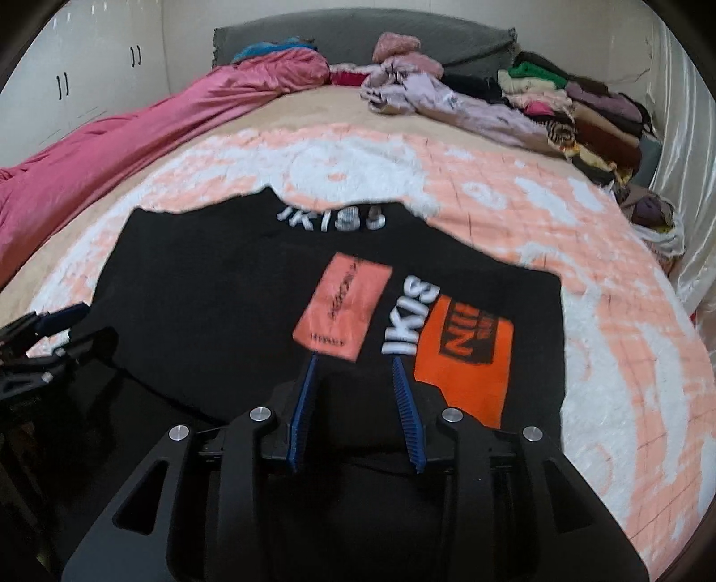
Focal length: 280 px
dist the spot at pixel (361, 113) to the spot at pixel (487, 75) (inches)?
52.7

what is distance of the spot at pixel (279, 346) to the camera
Measure in inches.
5.8

Give the depth of the spot at pixel (417, 451) relative to the camera. Measure in inches.
2.6

